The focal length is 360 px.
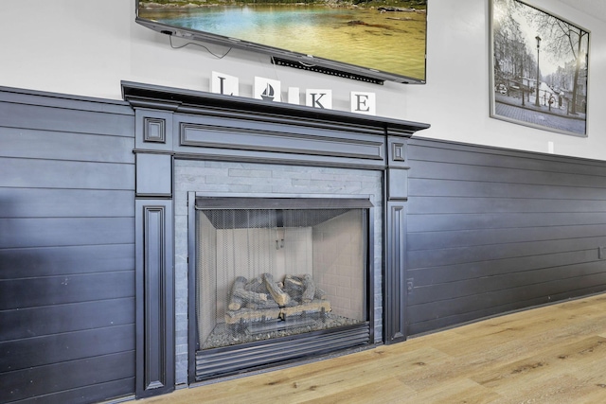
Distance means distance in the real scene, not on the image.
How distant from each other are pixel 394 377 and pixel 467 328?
3.60 ft

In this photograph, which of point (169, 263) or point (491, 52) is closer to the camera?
point (169, 263)

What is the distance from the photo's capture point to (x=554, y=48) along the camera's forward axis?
11.4 feet

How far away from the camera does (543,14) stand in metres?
3.37

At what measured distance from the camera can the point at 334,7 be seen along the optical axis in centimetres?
221

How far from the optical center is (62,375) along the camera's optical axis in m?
1.61

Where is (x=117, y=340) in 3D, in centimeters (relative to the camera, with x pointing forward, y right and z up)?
(171, -87, -65)

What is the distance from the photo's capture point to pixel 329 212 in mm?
2303

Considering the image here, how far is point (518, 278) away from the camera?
3.16 meters

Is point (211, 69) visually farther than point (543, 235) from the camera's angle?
No

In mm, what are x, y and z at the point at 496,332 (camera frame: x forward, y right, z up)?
(2668, 1421, -959)

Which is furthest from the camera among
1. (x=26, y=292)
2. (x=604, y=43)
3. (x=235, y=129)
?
(x=604, y=43)

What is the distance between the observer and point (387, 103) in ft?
8.46

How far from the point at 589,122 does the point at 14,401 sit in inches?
199

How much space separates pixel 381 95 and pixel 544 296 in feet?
8.12

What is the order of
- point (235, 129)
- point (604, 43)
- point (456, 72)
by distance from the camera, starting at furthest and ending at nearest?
point (604, 43)
point (456, 72)
point (235, 129)

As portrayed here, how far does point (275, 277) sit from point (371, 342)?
803 millimetres

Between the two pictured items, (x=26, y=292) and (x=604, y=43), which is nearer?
(x=26, y=292)

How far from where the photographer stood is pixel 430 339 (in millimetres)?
2555

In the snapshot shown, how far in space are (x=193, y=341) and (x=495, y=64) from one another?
10.3 ft

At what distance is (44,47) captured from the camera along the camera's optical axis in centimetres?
164

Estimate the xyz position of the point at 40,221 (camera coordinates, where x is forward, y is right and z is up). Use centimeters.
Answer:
(158, -114, -9)

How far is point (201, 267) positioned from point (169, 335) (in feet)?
1.18
